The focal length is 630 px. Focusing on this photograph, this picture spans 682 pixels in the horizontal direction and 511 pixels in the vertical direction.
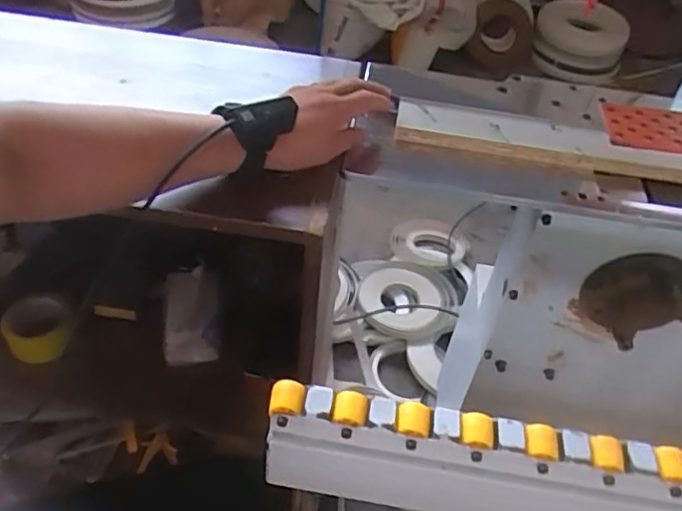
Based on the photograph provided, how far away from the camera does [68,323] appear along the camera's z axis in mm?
990

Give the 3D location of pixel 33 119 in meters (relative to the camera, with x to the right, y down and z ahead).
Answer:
(-0.240, -0.106, 0.491)

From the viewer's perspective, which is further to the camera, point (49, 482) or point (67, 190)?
point (49, 482)

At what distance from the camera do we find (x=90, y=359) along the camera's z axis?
1.044m

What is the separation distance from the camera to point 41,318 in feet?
3.305

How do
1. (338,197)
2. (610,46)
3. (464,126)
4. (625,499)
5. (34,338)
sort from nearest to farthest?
(625,499) < (464,126) < (338,197) < (34,338) < (610,46)

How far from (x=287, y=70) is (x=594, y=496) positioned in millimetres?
659

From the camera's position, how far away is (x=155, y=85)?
0.830 meters

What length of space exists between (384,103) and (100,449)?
96.0cm

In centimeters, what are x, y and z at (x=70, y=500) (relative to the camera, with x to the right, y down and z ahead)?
(-53.2, 48.2, 123.8)

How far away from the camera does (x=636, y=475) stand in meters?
0.484

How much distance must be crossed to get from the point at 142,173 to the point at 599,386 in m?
0.727

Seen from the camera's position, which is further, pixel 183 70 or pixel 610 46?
pixel 610 46

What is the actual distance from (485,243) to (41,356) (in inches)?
53.18

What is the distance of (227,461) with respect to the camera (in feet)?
4.291

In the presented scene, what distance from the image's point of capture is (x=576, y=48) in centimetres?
261.4

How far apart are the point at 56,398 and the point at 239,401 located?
1.091 ft

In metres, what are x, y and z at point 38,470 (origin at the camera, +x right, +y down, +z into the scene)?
(-0.604, 0.430, 1.257)

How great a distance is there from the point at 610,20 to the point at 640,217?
211.1 centimetres

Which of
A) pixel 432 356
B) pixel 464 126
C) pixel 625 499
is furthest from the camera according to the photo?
pixel 432 356

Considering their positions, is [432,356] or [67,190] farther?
[432,356]

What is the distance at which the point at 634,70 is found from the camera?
100.64 inches

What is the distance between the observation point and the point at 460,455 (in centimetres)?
49.3
